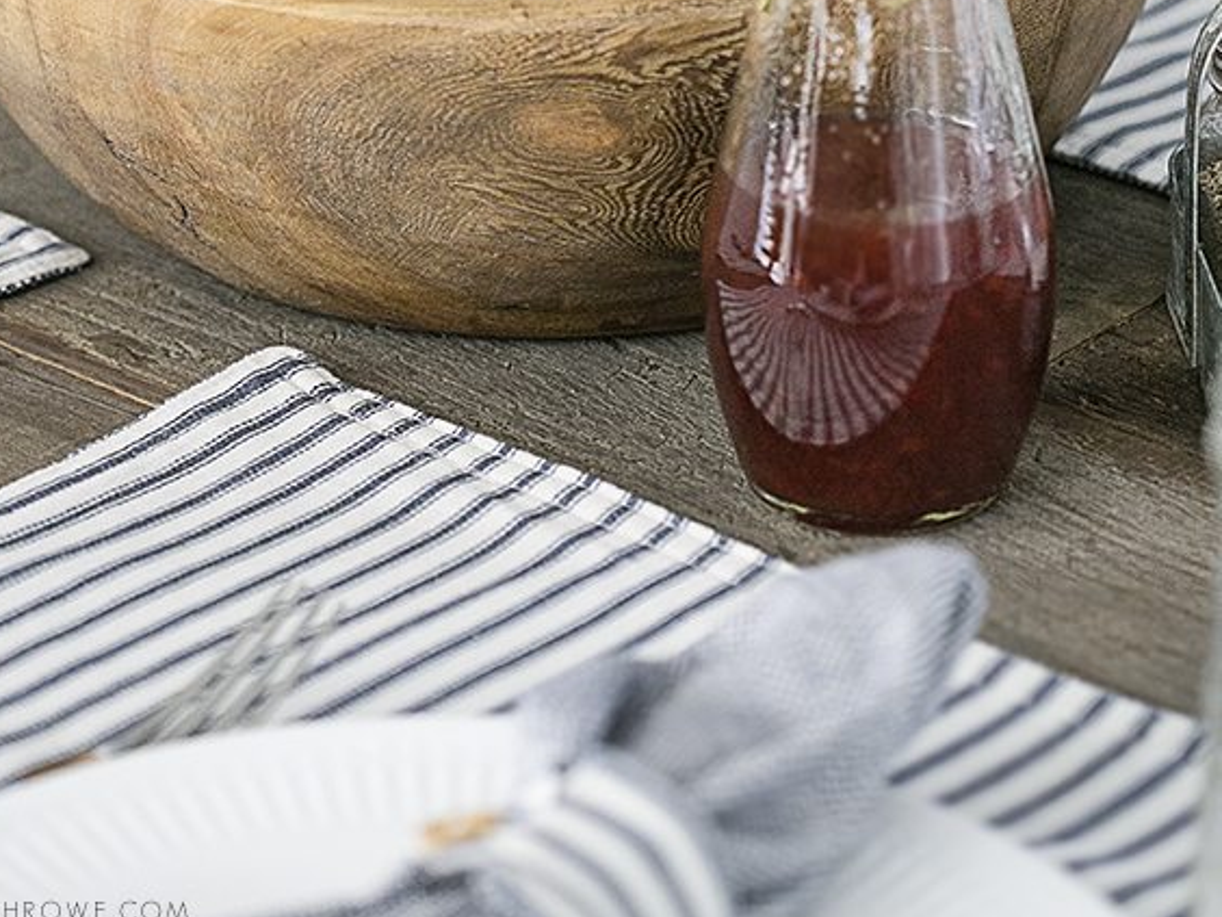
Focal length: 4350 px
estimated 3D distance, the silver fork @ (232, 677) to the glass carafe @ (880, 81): 0.16m.
